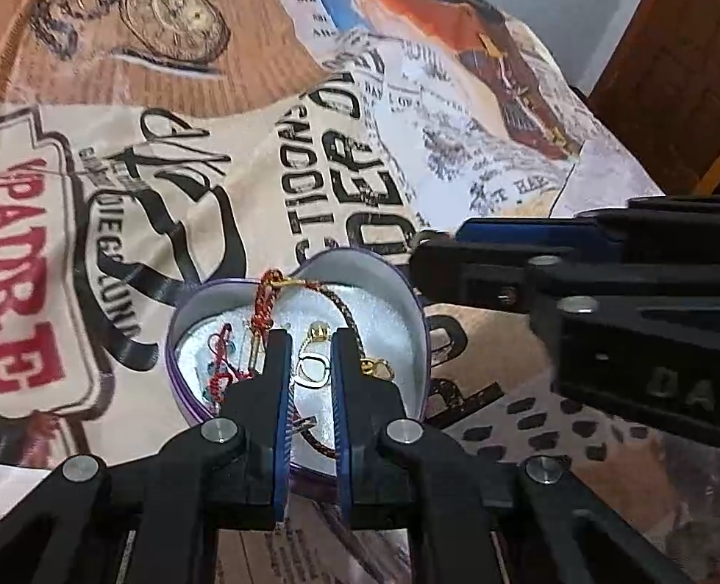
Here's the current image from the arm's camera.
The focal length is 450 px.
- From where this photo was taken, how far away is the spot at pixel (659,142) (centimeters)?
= 157.1
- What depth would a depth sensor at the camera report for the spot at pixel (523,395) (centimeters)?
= 17.2
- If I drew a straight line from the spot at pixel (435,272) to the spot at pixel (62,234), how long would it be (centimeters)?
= 15.6
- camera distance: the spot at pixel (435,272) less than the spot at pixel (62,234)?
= Yes.
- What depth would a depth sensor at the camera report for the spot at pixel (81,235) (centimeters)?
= 17.2
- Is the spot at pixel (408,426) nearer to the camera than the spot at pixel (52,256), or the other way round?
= spot at pixel (408,426)
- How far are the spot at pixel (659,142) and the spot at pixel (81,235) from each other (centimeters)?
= 208.9
